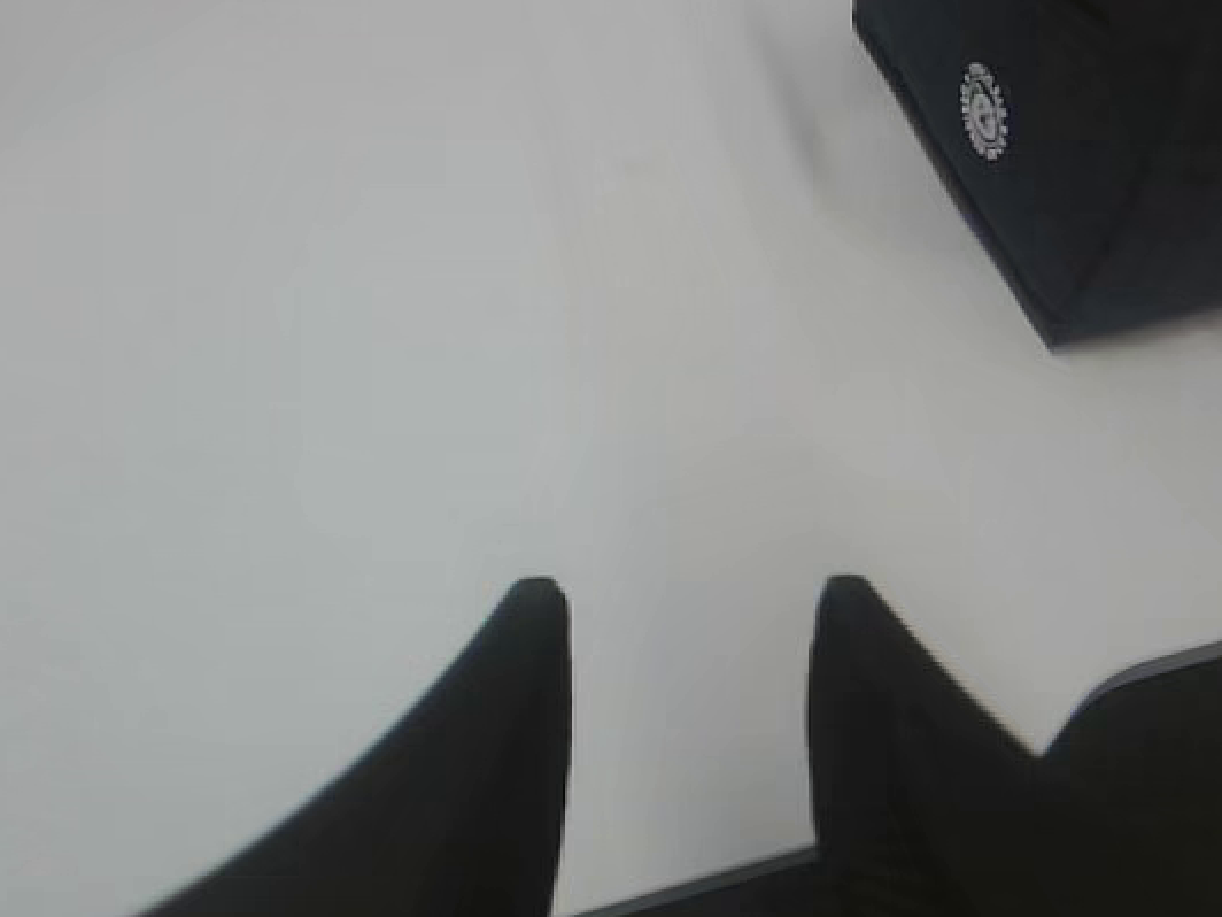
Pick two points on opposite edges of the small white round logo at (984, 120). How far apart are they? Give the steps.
Real span ~ 3.7 cm
Endpoints: (978, 62), (989, 163)
Span in pixels = sqrt((989 - 978)**2 + (163 - 62)**2) = 102 px
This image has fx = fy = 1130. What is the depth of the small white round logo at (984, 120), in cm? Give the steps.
Distance = focal length * real span / span in pixels = 1130 * 3.7 / 102 = 41.0 cm
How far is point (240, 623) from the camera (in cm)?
37.2
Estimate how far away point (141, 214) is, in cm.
48.7
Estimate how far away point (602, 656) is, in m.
0.359
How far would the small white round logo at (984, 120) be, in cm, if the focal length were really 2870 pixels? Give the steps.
Distance = focal length * real span / span in pixels = 2870 * 3.7 / 102 = 104.1 cm
